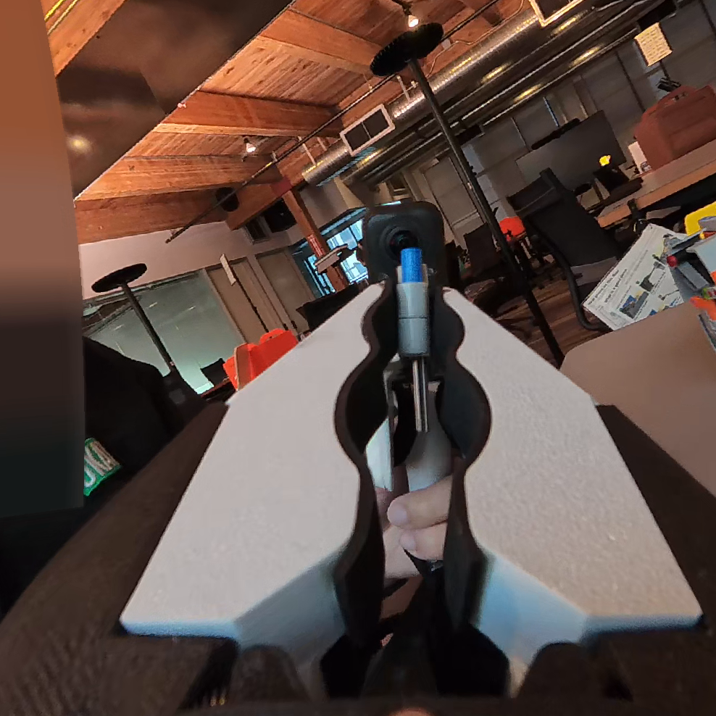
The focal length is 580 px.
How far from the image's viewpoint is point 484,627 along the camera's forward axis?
7.6 cm

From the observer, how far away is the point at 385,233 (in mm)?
314

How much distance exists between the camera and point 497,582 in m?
0.068

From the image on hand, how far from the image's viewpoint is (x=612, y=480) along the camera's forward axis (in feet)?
0.255

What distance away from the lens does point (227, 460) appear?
0.288ft

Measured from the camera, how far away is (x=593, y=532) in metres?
0.071

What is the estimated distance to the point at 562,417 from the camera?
0.089 meters

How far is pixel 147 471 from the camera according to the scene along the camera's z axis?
0.088 m

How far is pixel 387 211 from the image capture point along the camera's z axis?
0.313 meters
